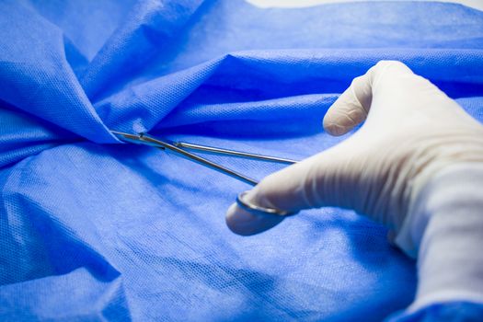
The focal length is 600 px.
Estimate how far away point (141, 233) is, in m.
0.348
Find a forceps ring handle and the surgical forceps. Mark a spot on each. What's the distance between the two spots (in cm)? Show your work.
Forceps ring handle: at (260, 209), depth ≈ 27.5 cm
Surgical forceps: at (212, 166), depth ≈ 34.2 cm
Difference in the image plane ≈ 3.2 cm
Depth difference = 34.2 - 27.5 = 6.7 cm
Total distance = sqrt(difference in the image plane^2 + depth difference^2) = sqrt(3.2^2 + 6.7^2) = 7.4 cm
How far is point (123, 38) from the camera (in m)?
0.430
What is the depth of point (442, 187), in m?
0.241
